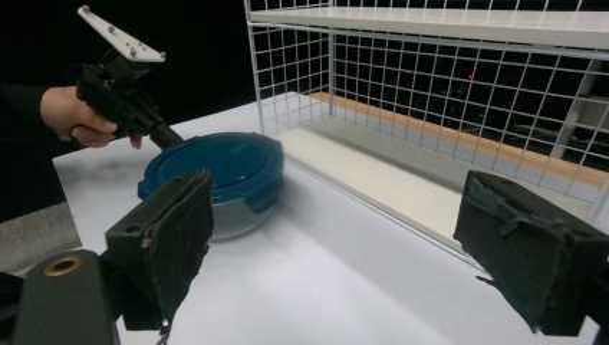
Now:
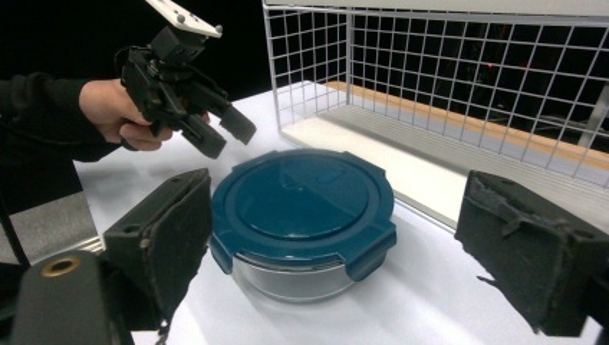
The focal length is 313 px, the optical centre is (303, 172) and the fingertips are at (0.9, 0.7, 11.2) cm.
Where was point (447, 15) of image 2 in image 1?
[421, 38]
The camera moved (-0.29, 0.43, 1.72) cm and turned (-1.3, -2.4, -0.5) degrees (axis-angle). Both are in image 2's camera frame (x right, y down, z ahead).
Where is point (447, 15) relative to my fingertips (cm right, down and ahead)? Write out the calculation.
Same point in image 1: (421, 38)
Lens distortion: small, but there's too little parallax to triangulate reliably
Depth ≈ 22.8 cm
Right of the camera = (x − centre x) × depth / focal length = (447 − 303) × 22.8 / 313 = 10.5 cm
Down from the camera = (y − centre y) × depth / focal length = (15 − 172) × 22.8 / 313 = -11.4 cm
Offset = (right, down, depth) − fingertips = (10.5, -11.4, 22.8) − (0.9, 0.7, 11.2) = (9.6, -12.1, 11.6) cm
Between the fingers? no
